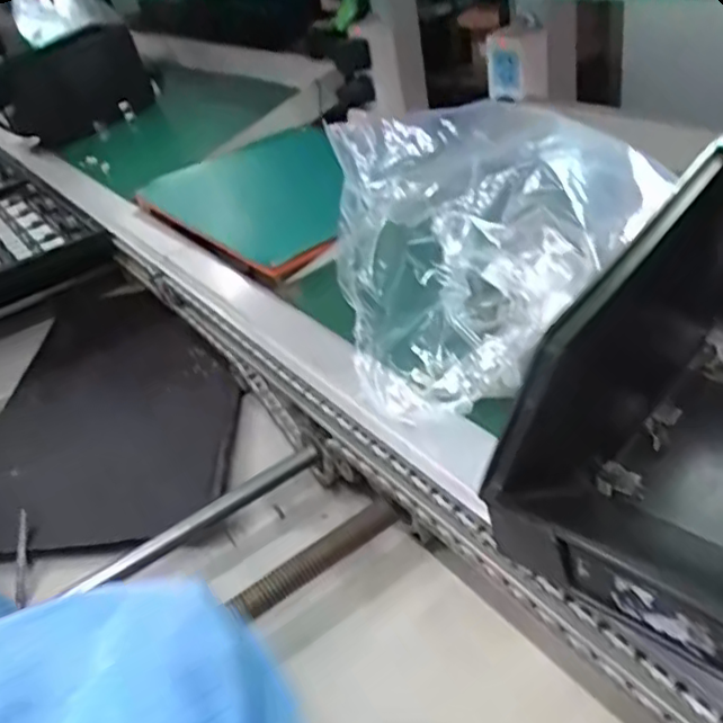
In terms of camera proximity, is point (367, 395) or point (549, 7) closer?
point (367, 395)

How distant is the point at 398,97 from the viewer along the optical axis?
916 mm

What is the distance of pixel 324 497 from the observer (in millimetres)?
570

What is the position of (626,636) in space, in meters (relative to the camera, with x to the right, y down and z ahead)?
(0.117, 0.121, 0.313)

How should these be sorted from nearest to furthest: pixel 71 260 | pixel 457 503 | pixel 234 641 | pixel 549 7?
pixel 234 641 → pixel 457 503 → pixel 549 7 → pixel 71 260

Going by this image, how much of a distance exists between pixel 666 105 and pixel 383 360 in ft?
1.707

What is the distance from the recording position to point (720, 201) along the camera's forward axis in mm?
373

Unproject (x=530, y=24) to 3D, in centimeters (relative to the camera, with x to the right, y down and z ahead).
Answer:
(16.4, -32.7, 68.7)

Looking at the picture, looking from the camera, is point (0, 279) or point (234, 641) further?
point (0, 279)

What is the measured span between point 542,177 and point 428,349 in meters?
0.134

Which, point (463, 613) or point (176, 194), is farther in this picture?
point (176, 194)

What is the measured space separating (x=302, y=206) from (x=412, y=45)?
342mm

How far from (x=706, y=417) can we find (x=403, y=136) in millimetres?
255

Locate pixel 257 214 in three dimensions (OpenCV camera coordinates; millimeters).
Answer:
(-166, -234, 1127)

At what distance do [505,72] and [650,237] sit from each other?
18.08 inches

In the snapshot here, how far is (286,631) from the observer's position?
0.474m

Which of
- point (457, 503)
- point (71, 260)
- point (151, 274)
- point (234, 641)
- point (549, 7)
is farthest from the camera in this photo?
point (71, 260)

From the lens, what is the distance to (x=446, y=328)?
1.586ft

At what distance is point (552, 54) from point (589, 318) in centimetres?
51.1

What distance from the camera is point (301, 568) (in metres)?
0.468

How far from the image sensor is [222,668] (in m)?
0.177

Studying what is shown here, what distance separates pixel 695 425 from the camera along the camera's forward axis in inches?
14.98

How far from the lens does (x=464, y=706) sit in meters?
0.406
